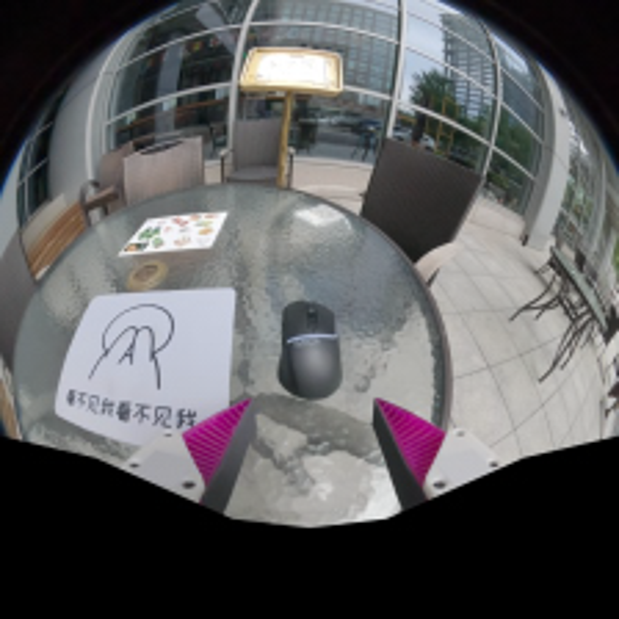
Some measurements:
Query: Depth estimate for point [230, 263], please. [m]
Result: approx. 0.357 m
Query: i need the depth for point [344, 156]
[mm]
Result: approx. 2558 mm
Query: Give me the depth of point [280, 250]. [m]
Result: approx. 0.395 m
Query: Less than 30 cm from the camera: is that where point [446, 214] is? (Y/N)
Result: N
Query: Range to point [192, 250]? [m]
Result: approx. 0.376 m
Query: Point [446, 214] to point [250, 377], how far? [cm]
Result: approx. 99.2 cm
